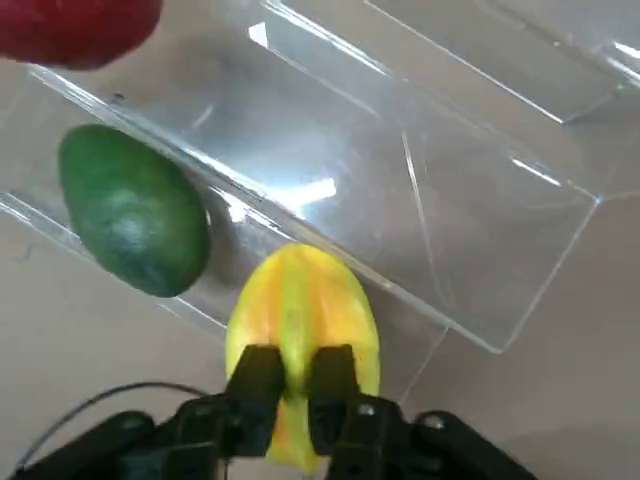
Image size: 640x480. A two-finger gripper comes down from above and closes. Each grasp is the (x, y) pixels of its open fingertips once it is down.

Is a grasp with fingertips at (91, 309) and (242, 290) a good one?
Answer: No

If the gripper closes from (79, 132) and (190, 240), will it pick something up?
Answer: No

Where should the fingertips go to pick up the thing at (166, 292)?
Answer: [[70, 241], [226, 176]]

